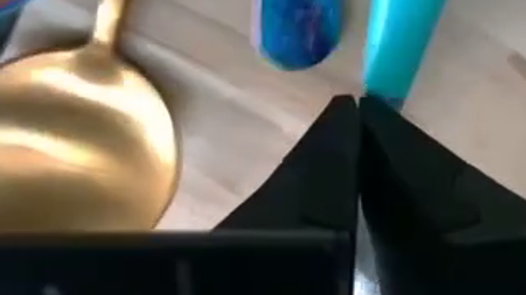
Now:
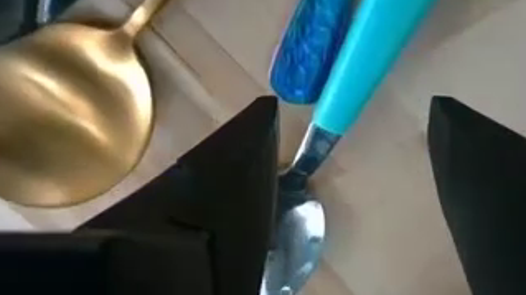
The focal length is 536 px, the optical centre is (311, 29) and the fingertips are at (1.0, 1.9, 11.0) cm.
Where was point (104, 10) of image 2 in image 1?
[61, 27]
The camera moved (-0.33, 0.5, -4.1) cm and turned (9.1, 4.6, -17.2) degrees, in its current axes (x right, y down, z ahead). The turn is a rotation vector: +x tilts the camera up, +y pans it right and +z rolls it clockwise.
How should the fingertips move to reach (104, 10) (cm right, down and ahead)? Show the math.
Match in image 1: (61, 27)
Lens distortion: small
Corrected for the turn = (61, 27) rotated by (-9.1, -4.6, 17.2) degrees = (6, 29)
Shift in x = 6 - 104 = -98 px
Pixels from centre = 6 - 311 = -305 px
Depth = (focal length * move right - pixels from centre * move ahead) / shift = (536 * (-0.33) - (-305) * (-4.1)) / (-98) = (-176.88 - 1250.5) / (-98) = -1427.38 / (-98) = 14.6 cm
Right of the camera = (x - centre x) * depth / focal length = (104 - 311) * 14.6 / 536 = -5.6 cm
Down from the camera = (y - centre y) * depth / focal length = (10 - 29) * 14.6 / 536 = -0.5 cm
From the fingertips = (right, down, depth) - fingertips = (-5.6, -0.5, 14.6) - (1.0, 1.9, 11.0) = (-6.6, -2.4, 3.6) cm
Between the fingers? no
